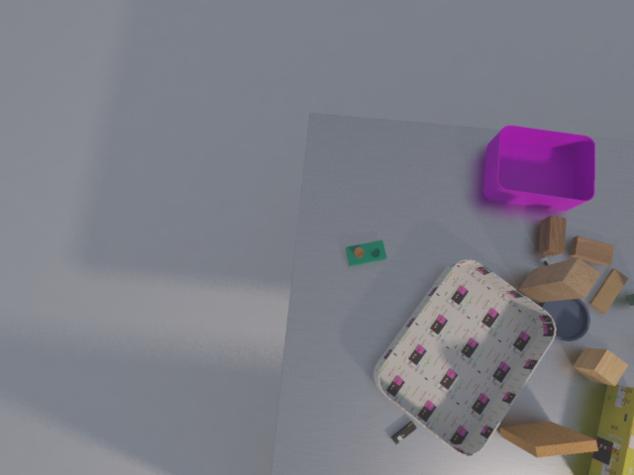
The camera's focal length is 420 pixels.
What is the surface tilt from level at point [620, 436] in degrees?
90
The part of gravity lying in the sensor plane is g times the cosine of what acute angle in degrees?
78
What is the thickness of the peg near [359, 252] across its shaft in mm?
21
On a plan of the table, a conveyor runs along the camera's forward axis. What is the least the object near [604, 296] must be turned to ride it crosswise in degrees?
51
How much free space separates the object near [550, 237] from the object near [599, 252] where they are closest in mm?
35
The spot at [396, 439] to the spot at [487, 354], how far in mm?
261
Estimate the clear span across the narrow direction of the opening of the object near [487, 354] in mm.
235
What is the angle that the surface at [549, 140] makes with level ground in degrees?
90
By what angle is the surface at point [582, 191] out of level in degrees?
90
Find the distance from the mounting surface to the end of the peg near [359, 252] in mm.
11
